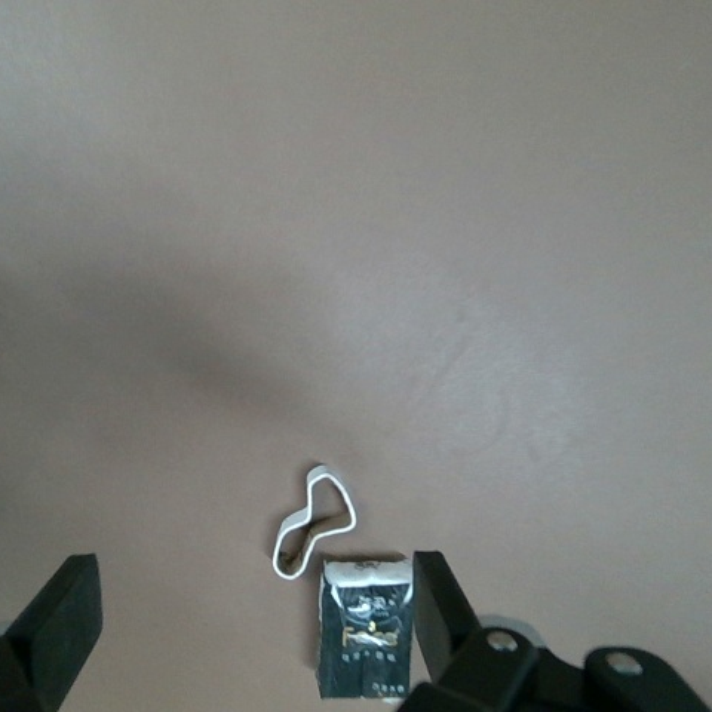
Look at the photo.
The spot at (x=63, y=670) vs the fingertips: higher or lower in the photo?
Lower
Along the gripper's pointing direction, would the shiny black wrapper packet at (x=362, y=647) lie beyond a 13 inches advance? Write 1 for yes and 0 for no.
0
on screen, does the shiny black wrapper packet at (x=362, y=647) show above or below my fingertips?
Below
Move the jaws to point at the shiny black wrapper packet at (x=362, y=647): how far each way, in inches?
Right by 1.9 inches, then down by 4.5 inches
